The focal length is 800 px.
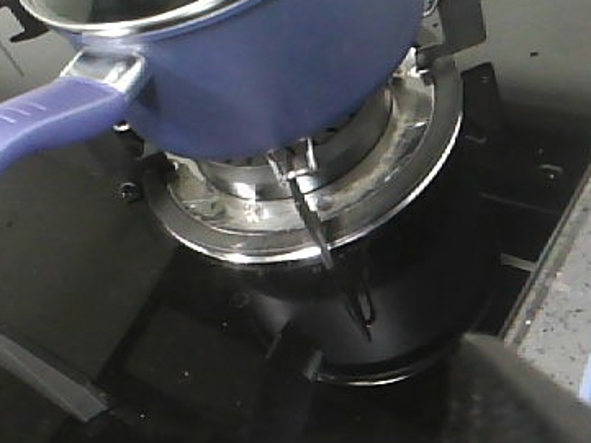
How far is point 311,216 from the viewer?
366mm

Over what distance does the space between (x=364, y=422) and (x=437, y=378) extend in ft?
0.113

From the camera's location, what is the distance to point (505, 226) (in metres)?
0.365

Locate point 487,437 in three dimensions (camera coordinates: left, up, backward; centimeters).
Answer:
(-2.4, -2.7, -10.5)

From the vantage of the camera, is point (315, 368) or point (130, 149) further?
point (130, 149)

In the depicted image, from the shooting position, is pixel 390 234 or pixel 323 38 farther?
pixel 390 234

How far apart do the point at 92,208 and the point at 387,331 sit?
7.88 inches

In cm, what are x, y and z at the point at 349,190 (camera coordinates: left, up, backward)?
(-2.6, 1.5, -38.7)

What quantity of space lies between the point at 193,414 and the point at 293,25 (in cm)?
17.4

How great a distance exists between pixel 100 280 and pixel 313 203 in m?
0.126

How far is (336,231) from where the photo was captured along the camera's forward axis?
0.378 meters

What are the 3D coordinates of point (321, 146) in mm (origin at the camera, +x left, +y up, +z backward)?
(-12, 35, -369)

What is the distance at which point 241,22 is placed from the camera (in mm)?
284

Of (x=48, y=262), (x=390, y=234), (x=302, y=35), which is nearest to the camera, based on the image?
(x=302, y=35)

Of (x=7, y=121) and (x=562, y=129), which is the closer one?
(x=7, y=121)

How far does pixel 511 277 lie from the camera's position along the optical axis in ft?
1.146

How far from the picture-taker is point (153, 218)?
0.440 meters

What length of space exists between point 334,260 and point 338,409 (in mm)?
74

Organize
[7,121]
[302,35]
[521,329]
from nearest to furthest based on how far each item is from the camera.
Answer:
[7,121]
[302,35]
[521,329]

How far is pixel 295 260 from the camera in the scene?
37.9 cm

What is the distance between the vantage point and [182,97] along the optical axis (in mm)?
314

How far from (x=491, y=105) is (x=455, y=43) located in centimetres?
3.6

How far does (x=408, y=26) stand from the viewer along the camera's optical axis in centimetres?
34.4
